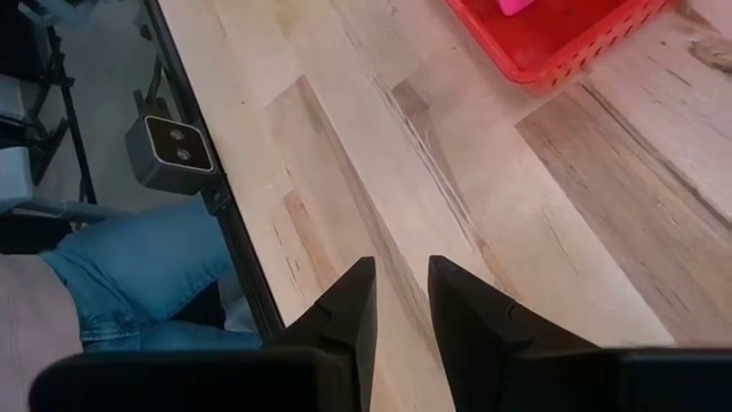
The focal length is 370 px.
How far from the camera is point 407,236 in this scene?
0.695 feet

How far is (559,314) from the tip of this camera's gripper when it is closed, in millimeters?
105

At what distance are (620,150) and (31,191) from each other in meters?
0.821

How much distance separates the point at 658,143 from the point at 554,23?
7.8cm

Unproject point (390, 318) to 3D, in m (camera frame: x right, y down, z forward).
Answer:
(0.009, 0.062, 0.210)

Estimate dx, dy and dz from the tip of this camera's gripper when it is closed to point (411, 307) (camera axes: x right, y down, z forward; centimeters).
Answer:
(1.0, 3.6, 9.7)

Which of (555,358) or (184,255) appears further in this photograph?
(184,255)

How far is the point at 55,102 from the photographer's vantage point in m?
2.248

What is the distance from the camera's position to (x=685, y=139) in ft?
0.527

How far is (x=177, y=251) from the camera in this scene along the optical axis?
677 mm

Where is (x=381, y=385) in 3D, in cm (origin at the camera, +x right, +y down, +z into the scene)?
(0.4, 9.8, 20.7)

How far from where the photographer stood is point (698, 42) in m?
0.163

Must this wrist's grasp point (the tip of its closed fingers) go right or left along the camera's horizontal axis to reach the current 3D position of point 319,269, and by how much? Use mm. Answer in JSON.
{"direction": "left", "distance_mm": 45}

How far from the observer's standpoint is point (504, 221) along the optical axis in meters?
0.190

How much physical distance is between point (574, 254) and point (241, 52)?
0.274 meters

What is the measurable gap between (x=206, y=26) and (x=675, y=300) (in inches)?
14.60

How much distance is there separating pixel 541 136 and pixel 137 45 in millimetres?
2340

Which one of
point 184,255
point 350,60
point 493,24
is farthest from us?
point 184,255

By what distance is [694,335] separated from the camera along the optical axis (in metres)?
0.151

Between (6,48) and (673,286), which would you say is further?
(6,48)

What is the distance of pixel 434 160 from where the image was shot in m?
0.211

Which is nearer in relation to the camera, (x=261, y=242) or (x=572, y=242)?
(x=572, y=242)

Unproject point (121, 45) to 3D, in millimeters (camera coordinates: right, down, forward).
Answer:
(-1376, -892, 2005)

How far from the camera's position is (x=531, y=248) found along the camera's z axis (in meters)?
0.183

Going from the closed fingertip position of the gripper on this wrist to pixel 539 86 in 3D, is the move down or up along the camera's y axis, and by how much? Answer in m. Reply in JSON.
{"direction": "up", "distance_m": 0.081}

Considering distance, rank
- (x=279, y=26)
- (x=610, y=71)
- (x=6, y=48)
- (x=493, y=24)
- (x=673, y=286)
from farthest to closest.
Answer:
1. (x=6, y=48)
2. (x=279, y=26)
3. (x=493, y=24)
4. (x=610, y=71)
5. (x=673, y=286)

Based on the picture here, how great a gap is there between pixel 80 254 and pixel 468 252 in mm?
750
